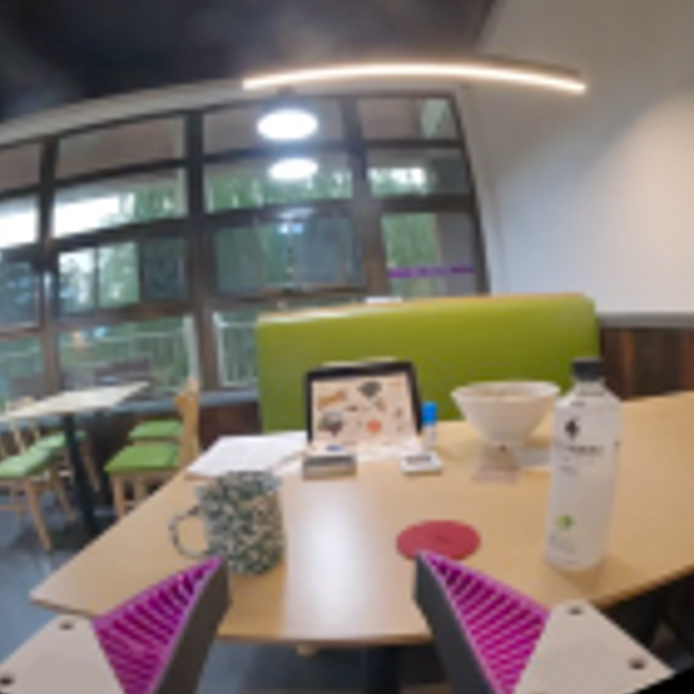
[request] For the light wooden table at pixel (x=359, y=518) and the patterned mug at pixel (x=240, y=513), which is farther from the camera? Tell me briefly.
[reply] The light wooden table.
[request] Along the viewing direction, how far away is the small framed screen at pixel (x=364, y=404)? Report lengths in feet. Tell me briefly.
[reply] The camera is 3.0 feet from the small framed screen at pixel (x=364, y=404).
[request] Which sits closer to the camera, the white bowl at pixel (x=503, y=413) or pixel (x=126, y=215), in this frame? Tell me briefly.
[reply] The white bowl at pixel (x=503, y=413) is closer.
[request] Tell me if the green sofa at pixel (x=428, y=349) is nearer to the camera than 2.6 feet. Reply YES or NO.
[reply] NO.
